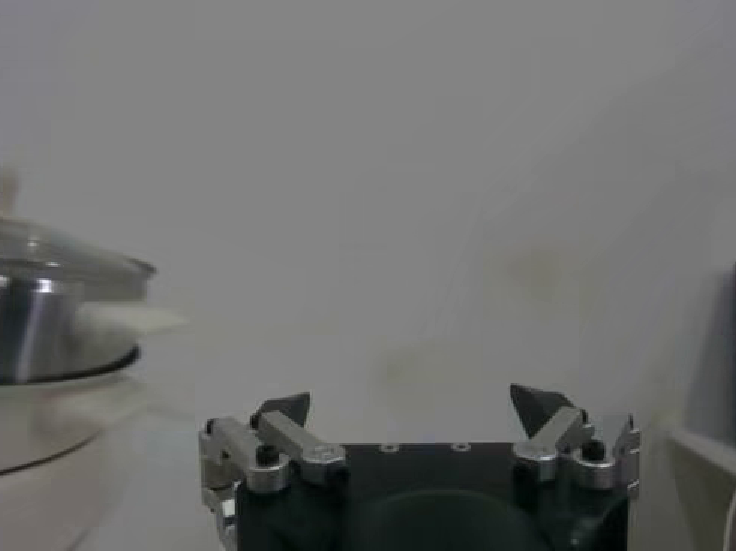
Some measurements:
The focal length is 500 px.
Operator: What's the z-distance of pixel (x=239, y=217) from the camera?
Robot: approximately 71.4 cm
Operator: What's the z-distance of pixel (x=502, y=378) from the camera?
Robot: approximately 68.9 cm
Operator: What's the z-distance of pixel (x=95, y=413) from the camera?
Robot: approximately 34.0 cm
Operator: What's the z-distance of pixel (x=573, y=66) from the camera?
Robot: approximately 70.8 cm
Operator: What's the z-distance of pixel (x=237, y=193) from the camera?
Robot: approximately 71.8 cm
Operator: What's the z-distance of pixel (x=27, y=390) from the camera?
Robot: approximately 29.9 cm
